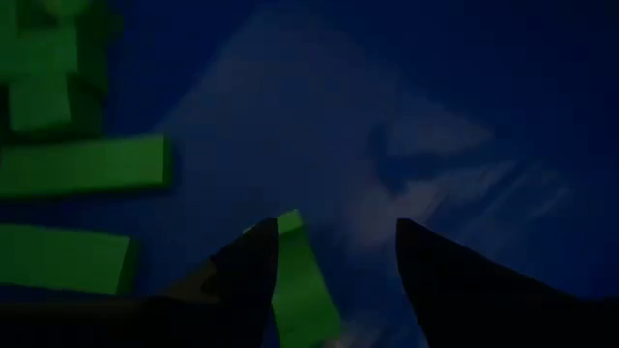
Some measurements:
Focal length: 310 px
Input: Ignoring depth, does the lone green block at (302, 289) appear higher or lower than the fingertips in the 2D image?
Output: Lower
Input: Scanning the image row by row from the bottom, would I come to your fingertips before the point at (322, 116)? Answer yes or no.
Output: Yes
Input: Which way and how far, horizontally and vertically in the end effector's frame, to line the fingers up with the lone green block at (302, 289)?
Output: Left 15 mm; down 50 mm
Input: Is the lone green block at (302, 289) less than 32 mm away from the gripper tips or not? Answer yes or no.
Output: No
